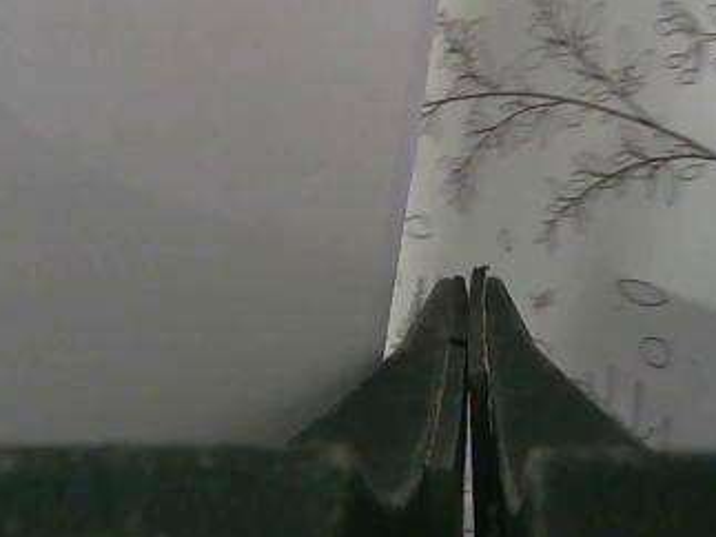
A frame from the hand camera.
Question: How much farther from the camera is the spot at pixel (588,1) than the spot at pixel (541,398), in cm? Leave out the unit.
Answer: 7.3

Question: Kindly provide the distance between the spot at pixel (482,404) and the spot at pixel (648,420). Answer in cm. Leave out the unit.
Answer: 7.8

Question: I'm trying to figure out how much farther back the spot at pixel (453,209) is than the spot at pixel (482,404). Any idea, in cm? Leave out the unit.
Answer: 10.6

